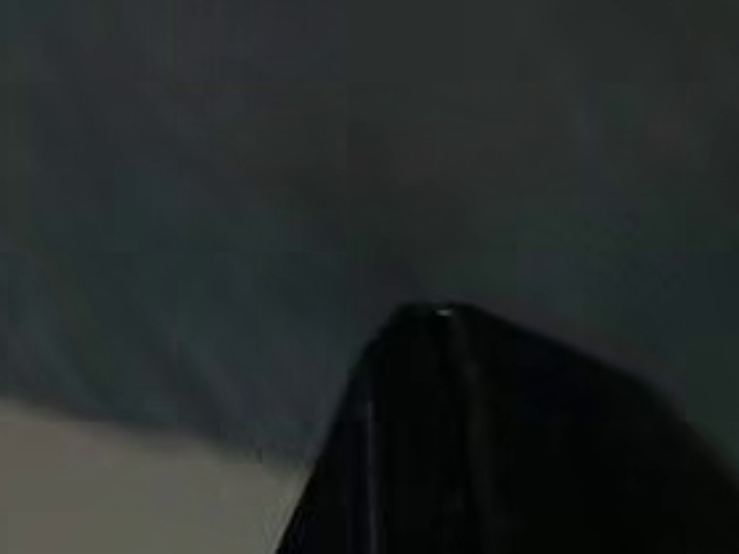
how much farther is the spot at pixel x=99, y=54 compared to the spot at pixel x=602, y=351
=> 30 mm
The spot at pixel x=165, y=70 or the spot at pixel x=546, y=91: which one is farther away from the camera?
A: the spot at pixel x=546, y=91
B: the spot at pixel x=165, y=70
=> B
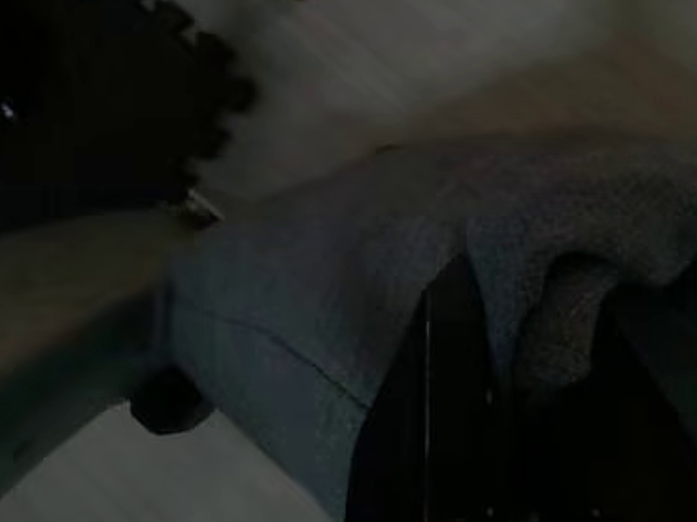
The spot at pixel x=643, y=479 or the spot at pixel x=274, y=36: which one is farther away from the camera?
A: the spot at pixel x=274, y=36
B: the spot at pixel x=643, y=479
=> A
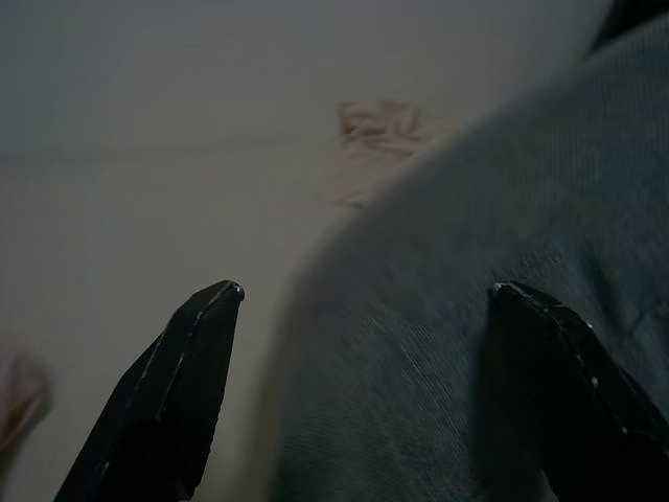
The spot at pixel x=19, y=166 or the spot at pixel x=567, y=300: which one is farther away from the camera?
A: the spot at pixel x=567, y=300
B: the spot at pixel x=19, y=166
=> B
